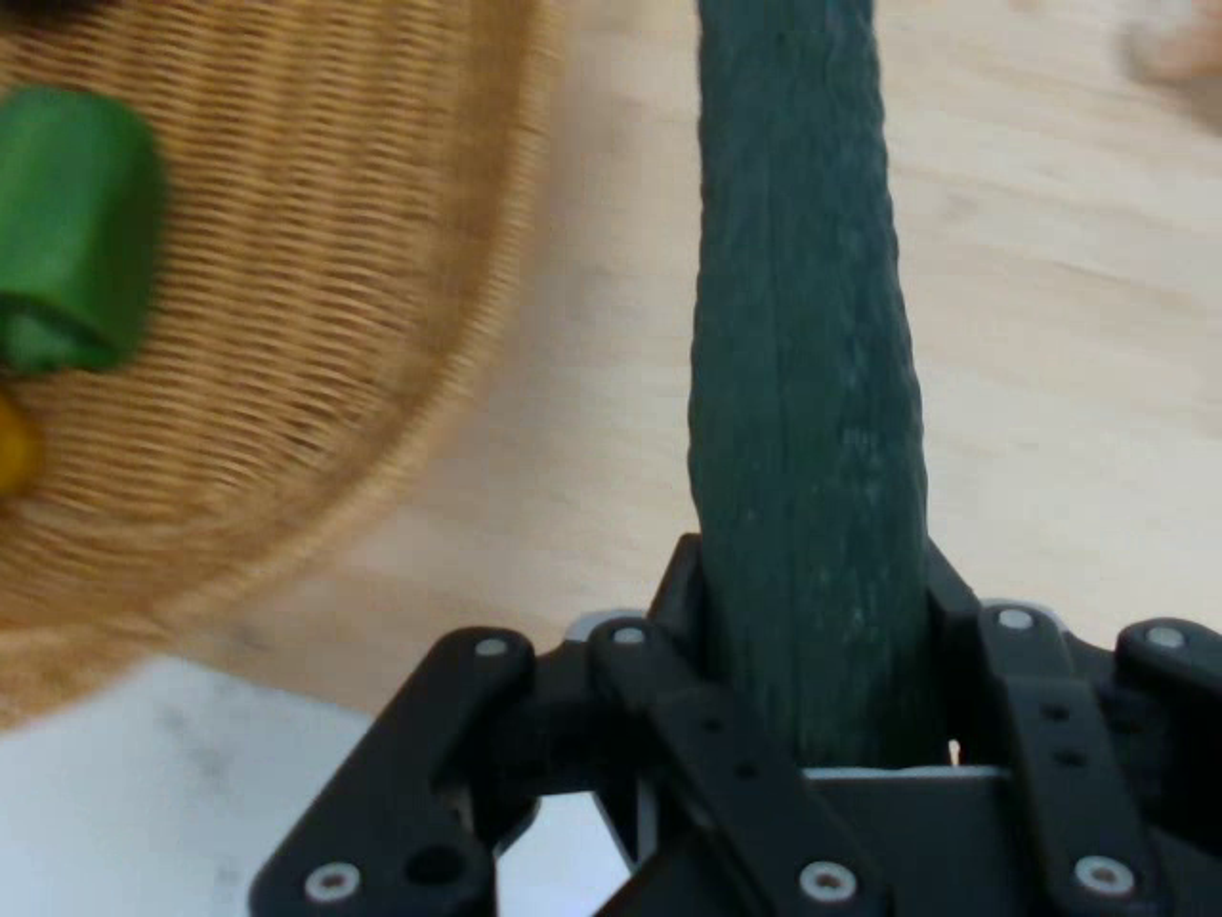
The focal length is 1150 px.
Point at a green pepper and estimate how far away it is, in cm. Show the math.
Position in the image: (75, 230)
Endpoints: (83, 92), (83, 367)
Apparent size = 367 − 92 = 275 px
Real size ≈ 8.6 cm
Distance from the camera = focal length × real size ÷ apparent size = 1150 × 8.6 ÷ 275 = 36.0 cm
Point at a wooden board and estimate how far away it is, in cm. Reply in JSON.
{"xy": [1070, 287], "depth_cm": 40.1}
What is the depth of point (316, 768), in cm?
37.1
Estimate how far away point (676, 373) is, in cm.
39.5
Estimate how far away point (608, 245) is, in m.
0.409
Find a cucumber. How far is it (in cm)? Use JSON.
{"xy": [808, 381], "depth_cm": 16.6}
